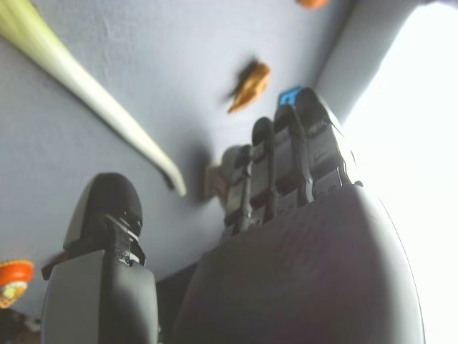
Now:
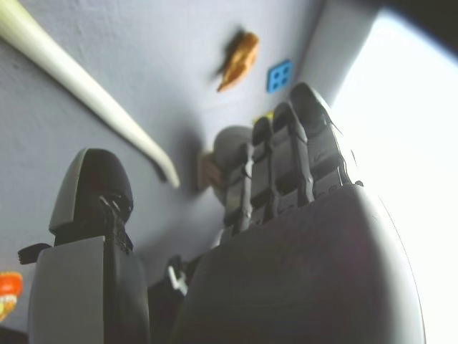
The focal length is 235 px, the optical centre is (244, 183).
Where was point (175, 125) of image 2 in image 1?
[186, 140]
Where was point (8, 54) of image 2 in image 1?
[41, 75]
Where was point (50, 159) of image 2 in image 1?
[69, 164]
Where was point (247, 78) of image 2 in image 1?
[257, 102]
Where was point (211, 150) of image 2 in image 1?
[219, 163]
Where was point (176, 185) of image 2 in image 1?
[183, 193]
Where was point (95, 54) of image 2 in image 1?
[117, 77]
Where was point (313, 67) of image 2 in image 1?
[324, 93]
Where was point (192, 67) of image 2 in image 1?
[206, 90]
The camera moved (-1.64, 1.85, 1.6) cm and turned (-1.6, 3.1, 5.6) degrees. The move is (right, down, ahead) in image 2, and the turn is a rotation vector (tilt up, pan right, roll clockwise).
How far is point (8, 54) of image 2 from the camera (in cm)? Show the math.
Match in image 1: (41, 75)
Lens distortion: too large to triangulate
Estimated depth ≈ 18.1 cm
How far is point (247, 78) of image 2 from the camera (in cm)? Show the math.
Match in image 1: (257, 102)
Lens distortion: small
Corrected for the turn = (257, 102) rotated by (1.6, -3.1, -5.6) degrees = (236, 94)
Disparity in y = 94 - 78 = 16 px
Pixels from centre = 94 - 183 = -89 px
Depth = (focal length · move down - pixels from centre · move ahead) / disparity = (235 · 1.85 - (-89) · 1.6) / 16 = (434.75 - (-142.4)) / 16 = 577.15 / 16 = 36.1 cm
